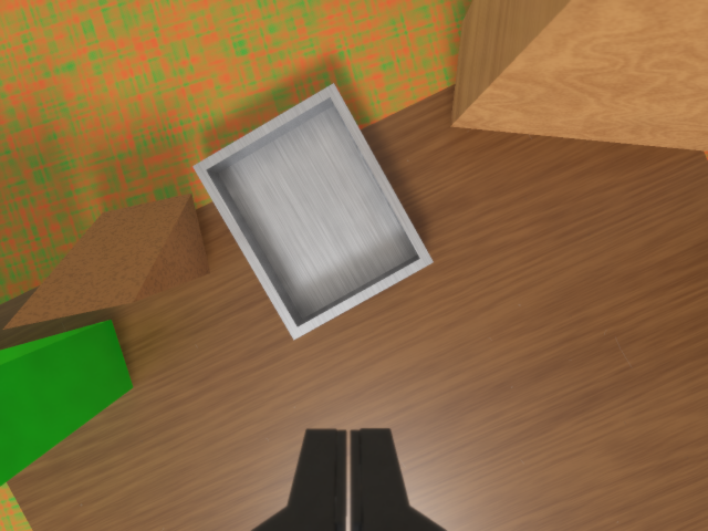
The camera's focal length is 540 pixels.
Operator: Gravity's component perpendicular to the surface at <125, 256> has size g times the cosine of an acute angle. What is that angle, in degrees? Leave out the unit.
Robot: 66
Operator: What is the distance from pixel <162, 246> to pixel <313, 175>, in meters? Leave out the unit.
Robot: 0.11
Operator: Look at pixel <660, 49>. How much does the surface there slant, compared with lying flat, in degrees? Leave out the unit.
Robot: 90
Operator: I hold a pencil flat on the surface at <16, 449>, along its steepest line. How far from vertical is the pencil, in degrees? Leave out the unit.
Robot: 0
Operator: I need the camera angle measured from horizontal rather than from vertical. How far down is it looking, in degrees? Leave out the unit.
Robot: 85
